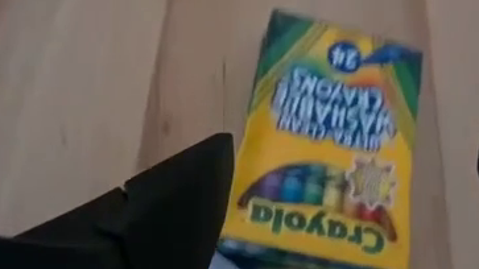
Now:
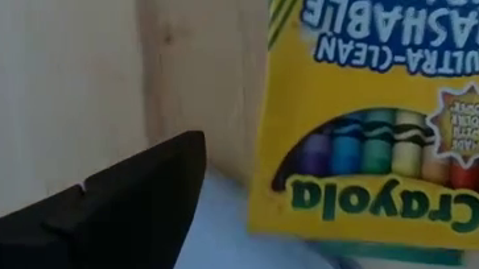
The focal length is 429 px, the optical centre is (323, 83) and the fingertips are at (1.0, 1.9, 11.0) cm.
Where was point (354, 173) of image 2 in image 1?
[297, 201]
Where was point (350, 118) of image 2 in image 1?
[296, 166]
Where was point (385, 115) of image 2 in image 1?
[319, 168]
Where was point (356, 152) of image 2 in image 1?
[299, 188]
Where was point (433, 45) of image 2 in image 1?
[350, 129]
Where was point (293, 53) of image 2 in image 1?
[264, 121]
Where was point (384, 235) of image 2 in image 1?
[315, 248]
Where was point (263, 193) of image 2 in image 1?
[232, 208]
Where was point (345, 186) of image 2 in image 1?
[289, 211]
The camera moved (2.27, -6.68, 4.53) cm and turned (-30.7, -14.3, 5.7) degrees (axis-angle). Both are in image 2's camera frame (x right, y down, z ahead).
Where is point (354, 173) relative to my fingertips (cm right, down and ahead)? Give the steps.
Match in image 1: (297, 201)
Lens distortion: small
Without the rotation = (297, 201) rotated by (30.7, 14.3, -5.7) degrees = (408, -39)
Parallax in y = -39 − 173 = -212 px
Pixels from centre = -39 − 83 = -122 px
Depth = (focal length × move down − pixels from centre × move ahead) ÷ parallax = (429 × (-6.68) − (-122) × 4.53) ÷ (-212) = (-2865.72 − (-552.66)) ÷ (-212) = -2313.06 ÷ (-212) = 10.9 cm
Right of the camera = (x − centre x) × depth ÷ focal length = (354 − 323) × 10.9 ÷ 429 = 0.8 cm
Down from the camera = (y − centre y) × depth ÷ focal length = (173 − 83) × 10.9 ÷ 429 = 2.3 cm
Offset = (right, down, depth) − fingertips = (0.8, 2.3, 10.9) − (1.0, 1.9, 11.0) = (-0.2, 0.4, -0.1) cm
Between the fingers? yes
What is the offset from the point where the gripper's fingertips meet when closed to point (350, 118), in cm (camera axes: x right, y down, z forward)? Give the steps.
Match in image 1: (296, 166)
Lens distortion: small
Without the rotation = (296, 166) rotated by (30.7, 14.3, -5.7) degrees = (404, -76)
Parallax in y = -76 − 118 = -194 px
Pixels from centre = -76 − 83 = -159 px
Depth = (focal length × move down − pixels from centre × move ahead) ÷ parallax = (429 × (-6.68) − (-159) × 4.53) ÷ (-194) = (-2865.72 − (-720.27)) ÷ (-194) = -2145.45 ÷ (-194) = 11.1 cm
Right of the camera = (x − centre x) × depth ÷ focal length = (350 − 323) × 11.1 ÷ 429 = 0.7 cm
Down from the camera = (y − centre y) × depth ÷ focal length = (118 − 83) × 11.1 ÷ 429 = 0.9 cm
Offset = (right, down, depth) − fingertips = (0.7, 0.9, 11.1) − (1.0, 1.9, 11.0) = (-0.3, -1.0, 0.1) cm
Between the fingers? yes
